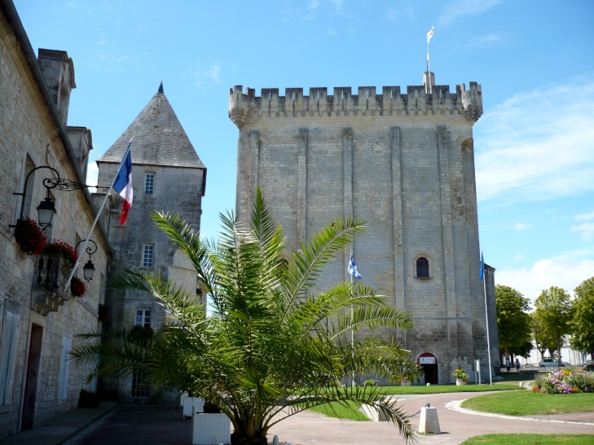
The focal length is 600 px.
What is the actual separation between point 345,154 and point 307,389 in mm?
26923

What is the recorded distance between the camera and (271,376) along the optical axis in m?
9.01

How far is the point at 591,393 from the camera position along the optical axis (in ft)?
56.5

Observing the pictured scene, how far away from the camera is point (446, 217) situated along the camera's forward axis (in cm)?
3413

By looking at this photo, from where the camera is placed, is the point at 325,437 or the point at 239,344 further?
the point at 325,437

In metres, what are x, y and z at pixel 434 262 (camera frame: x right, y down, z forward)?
(7.78, 2.26, 33.88)

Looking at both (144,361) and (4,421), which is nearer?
(144,361)

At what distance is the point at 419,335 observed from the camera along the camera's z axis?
1302 inches

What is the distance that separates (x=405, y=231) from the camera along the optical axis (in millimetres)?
34317

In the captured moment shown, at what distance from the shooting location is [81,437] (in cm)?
1293

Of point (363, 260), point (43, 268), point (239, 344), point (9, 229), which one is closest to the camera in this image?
point (239, 344)

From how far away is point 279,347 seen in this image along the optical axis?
878 cm

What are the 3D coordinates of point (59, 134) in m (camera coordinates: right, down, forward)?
(-5.60, -2.08, 14.16)

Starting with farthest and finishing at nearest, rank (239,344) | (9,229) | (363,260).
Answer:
(363,260)
(9,229)
(239,344)

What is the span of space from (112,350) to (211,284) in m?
1.86

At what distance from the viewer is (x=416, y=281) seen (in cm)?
3372

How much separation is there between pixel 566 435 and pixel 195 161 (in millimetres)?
21448

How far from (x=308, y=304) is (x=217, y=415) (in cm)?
302

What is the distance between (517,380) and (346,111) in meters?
18.3

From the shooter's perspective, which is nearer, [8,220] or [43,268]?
[8,220]

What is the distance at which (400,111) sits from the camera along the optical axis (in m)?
36.0

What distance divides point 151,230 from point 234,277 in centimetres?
1960

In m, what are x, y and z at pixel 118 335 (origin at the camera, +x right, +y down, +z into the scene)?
(-2.90, 1.84, 9.72)
